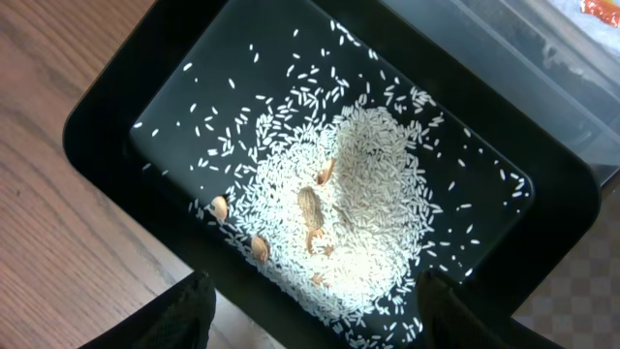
the black tray @ (552,227) sideways correction	Right 0.14 meters.
fingertip plane to the black tray @ (552,227)	0.08 meters.
